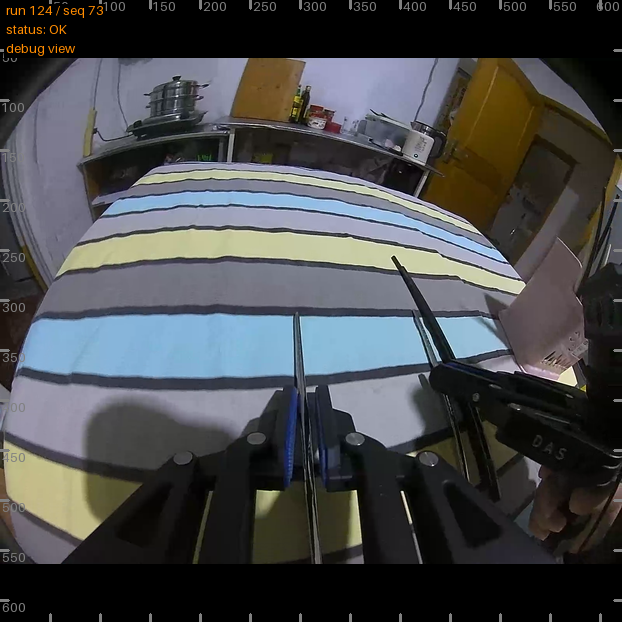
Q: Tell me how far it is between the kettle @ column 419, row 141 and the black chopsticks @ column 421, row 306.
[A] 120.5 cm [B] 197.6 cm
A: A
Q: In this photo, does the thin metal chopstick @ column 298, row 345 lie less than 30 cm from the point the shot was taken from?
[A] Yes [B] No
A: A
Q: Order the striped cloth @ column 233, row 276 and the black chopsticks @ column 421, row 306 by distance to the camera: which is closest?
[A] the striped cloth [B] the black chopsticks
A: A
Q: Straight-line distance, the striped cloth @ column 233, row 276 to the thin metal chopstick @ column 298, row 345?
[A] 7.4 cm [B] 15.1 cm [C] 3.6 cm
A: A
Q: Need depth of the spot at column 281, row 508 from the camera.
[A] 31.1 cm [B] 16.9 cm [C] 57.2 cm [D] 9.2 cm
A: D
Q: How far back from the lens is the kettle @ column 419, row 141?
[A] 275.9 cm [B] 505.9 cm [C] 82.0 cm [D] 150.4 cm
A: C
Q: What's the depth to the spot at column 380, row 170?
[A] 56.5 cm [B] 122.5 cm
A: B
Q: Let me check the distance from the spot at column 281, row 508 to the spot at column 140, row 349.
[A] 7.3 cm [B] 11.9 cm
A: B
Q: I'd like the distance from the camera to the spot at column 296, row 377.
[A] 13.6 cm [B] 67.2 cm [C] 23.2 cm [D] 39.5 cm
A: A
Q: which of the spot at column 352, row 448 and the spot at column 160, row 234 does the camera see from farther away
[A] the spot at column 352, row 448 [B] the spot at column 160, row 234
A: B
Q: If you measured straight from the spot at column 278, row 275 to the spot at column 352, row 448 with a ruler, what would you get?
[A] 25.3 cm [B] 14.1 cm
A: B
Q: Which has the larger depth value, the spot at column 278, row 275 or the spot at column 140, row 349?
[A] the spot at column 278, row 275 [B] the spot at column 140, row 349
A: A
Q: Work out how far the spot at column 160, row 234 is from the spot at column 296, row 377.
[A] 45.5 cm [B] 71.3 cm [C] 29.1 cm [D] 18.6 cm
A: D
